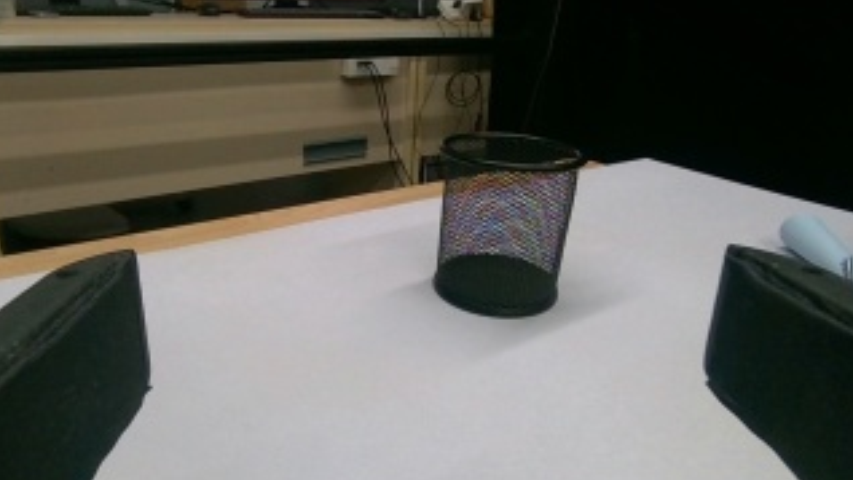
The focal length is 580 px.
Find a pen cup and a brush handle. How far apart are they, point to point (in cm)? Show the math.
Pen cup: pixel (508, 170), depth ≈ 33.0 cm
Brush handle: pixel (808, 240), depth ≈ 45.0 cm
Gap in the image plane ≈ 26.8 cm
Depth gap = 45.0 - 33.0 = 12.0 cm
Distance = √(gap in the image plane² + depth gap²) = √(26.8² + 12.0²) = 29.4 cm
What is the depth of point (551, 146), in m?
0.386
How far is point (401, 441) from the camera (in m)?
0.259
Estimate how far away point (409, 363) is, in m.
0.316
